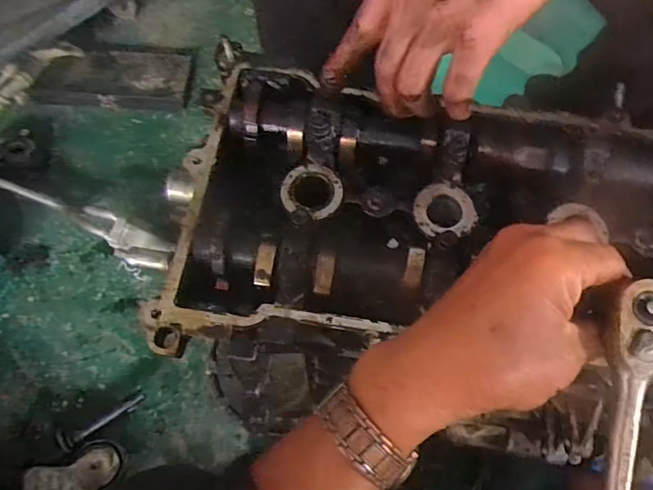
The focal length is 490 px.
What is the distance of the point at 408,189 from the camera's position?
1.069 feet

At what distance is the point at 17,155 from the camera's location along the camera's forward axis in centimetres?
97.1

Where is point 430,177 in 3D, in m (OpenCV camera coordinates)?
(0.070, -0.045, 0.326)

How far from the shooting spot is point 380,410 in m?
0.213

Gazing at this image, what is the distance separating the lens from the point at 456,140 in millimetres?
309

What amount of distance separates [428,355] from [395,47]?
0.159m

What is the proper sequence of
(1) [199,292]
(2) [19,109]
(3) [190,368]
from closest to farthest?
(1) [199,292] → (3) [190,368] → (2) [19,109]

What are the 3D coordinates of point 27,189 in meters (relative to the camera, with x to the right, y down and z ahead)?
(-0.552, -0.101, 0.937)

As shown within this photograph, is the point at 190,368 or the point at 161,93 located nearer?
the point at 190,368

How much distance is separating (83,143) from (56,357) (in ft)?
1.585

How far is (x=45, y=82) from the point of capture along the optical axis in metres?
1.039

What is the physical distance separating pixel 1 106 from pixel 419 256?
1000 mm

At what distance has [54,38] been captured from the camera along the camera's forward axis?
3.490ft

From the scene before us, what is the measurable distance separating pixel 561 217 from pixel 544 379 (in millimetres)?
144

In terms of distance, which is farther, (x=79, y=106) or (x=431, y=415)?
(x=79, y=106)

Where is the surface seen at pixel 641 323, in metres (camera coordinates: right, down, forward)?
(0.146, 0.036, 0.216)

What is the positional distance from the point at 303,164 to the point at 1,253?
0.751 meters

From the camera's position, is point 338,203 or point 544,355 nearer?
point 544,355

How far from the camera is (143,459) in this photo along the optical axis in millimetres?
727

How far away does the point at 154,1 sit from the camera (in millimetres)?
1203

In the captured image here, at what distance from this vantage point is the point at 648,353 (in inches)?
8.41

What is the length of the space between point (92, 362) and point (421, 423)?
0.762m

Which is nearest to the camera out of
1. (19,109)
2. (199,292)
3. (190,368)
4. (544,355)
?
(544,355)
